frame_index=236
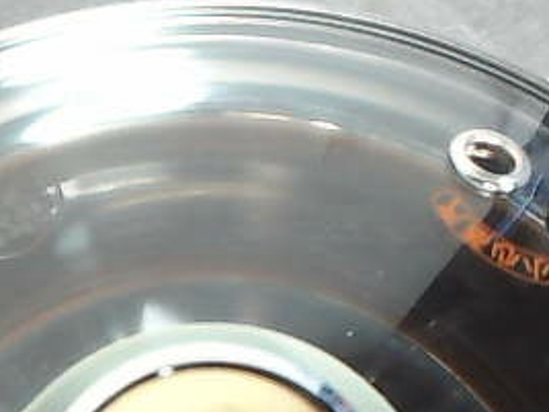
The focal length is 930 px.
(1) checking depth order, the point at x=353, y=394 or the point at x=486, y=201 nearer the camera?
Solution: The point at x=353, y=394, I think.
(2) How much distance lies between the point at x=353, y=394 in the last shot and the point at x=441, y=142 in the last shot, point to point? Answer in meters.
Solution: 0.077 m
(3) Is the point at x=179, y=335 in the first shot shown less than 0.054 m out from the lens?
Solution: no
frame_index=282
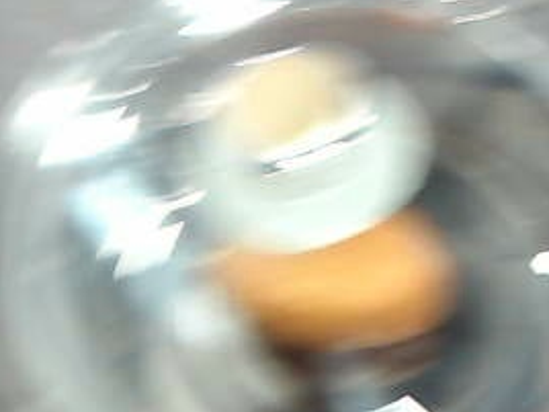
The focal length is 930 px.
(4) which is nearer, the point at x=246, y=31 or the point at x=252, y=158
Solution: The point at x=252, y=158 sits closer.
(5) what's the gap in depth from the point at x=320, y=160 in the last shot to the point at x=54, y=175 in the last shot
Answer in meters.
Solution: The point at x=54, y=175 in the last shot is 0.088 m farther back.
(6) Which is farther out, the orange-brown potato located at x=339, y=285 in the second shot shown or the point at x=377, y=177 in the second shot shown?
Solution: That would be the orange-brown potato located at x=339, y=285 in the second shot shown.
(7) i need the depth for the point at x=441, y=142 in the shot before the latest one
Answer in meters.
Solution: Depth: 0.196 m.
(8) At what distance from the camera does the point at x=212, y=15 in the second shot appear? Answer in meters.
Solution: The depth is 0.387 m.
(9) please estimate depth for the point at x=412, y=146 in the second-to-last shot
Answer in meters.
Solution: 0.195 m from the camera.
